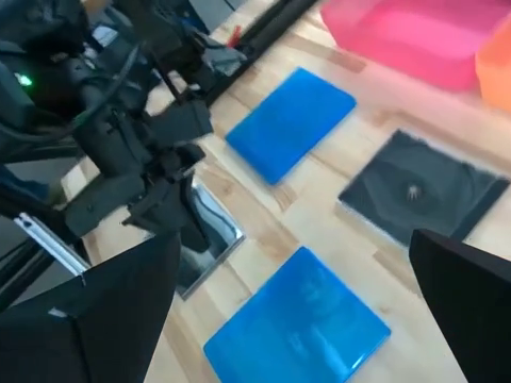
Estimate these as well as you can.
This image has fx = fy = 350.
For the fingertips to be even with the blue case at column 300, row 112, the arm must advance 17.2 in.
